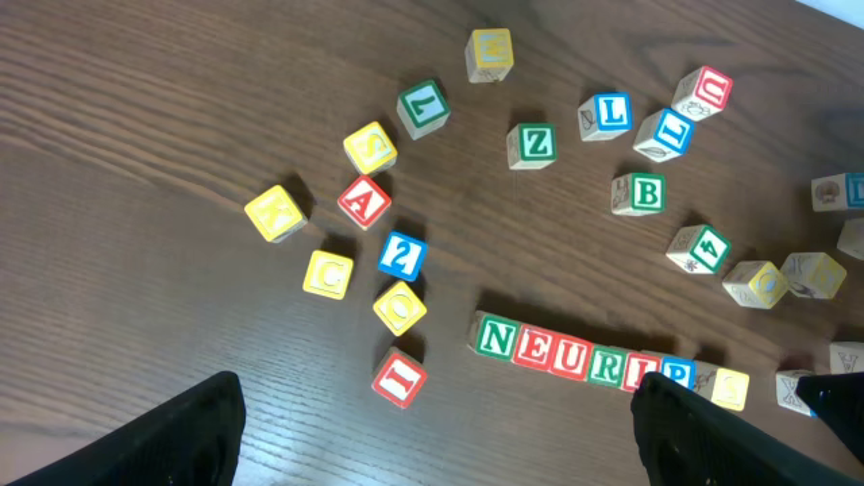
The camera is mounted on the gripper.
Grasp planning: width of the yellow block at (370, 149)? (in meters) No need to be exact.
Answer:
Side to side, the width of the yellow block at (370, 149) is about 0.03 meters.
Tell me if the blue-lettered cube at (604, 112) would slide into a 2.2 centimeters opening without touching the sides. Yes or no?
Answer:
No
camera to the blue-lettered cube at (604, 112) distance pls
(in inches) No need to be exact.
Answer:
The range from the camera to the blue-lettered cube at (604, 112) is 14 inches.
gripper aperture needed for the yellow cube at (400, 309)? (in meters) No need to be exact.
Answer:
The span of the yellow cube at (400, 309) from edge to edge is 0.03 meters.
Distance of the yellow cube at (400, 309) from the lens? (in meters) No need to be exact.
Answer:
The yellow cube at (400, 309) lies at roughly 0.32 meters from the camera.
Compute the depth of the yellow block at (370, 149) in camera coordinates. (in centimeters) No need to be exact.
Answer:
The yellow block at (370, 149) appears at a camera distance of 32 centimeters.
